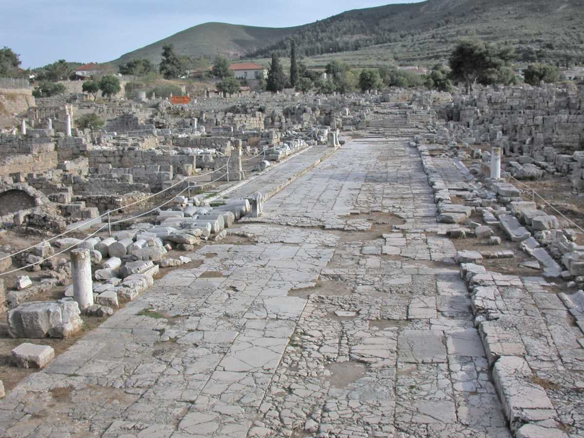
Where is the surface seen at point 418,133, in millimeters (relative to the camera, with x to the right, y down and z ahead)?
(6334, -4308, 30359)

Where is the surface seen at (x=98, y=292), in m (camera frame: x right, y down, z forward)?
(-2.20, 0.83, 6.86)

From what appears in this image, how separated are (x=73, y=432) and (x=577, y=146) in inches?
884

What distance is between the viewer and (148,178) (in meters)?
18.2

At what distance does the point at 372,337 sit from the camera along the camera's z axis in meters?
5.79

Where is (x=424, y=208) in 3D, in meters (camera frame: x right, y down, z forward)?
(2.61, -0.22, 11.90)

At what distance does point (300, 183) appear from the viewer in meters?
15.2

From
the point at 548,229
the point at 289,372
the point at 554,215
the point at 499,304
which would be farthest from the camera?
the point at 554,215

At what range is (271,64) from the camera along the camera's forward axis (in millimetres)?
75312

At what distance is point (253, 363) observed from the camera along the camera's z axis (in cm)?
524

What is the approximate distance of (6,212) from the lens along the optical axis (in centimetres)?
1513

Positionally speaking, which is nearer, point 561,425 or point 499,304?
point 561,425

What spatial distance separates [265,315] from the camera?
634 centimetres

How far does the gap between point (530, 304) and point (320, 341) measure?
2.28 meters

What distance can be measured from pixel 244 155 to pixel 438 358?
60.6 feet

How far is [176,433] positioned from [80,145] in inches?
761

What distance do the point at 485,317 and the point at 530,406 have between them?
5.53 feet

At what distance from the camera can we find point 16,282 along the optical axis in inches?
308

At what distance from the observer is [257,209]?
11.1 meters

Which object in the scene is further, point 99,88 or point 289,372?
point 99,88

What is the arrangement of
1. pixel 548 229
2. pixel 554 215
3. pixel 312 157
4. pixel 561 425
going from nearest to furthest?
pixel 561 425, pixel 548 229, pixel 554 215, pixel 312 157

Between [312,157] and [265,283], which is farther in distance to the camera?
[312,157]

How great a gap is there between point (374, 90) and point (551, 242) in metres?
56.4
